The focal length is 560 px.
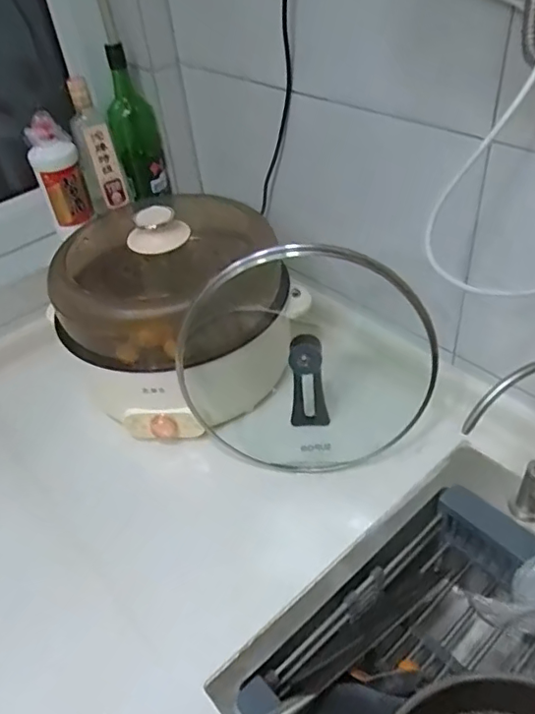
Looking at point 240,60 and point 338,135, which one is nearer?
point 338,135

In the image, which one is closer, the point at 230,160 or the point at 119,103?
the point at 119,103

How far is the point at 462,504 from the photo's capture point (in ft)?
2.317

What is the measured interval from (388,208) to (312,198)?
0.126m

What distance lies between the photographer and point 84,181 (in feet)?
3.152

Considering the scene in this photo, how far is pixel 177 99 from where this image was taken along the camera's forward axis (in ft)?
3.151

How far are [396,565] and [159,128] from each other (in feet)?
2.614

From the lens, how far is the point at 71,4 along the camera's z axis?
886 mm

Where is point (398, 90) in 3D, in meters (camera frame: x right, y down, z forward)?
(0.186, -0.376, 0.785)

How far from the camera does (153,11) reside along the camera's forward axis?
33.95 inches

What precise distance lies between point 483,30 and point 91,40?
61.6 cm

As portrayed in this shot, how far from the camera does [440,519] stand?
727mm

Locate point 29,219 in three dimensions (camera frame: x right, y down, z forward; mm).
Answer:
(-416, -239, 968)

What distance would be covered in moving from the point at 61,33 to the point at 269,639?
0.948m

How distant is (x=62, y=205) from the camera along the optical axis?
0.949 metres

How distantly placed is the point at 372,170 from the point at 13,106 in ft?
2.278

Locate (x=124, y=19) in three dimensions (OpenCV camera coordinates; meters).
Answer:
(-0.225, -0.531, 0.874)

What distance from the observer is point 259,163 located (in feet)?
3.603

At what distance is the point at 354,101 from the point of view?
78.9 centimetres

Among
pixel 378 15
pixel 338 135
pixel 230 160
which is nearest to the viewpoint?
pixel 378 15

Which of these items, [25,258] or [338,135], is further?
[25,258]

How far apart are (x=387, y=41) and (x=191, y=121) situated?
1.294ft

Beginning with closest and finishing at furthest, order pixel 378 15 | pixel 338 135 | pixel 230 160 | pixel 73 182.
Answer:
pixel 378 15 < pixel 338 135 < pixel 73 182 < pixel 230 160
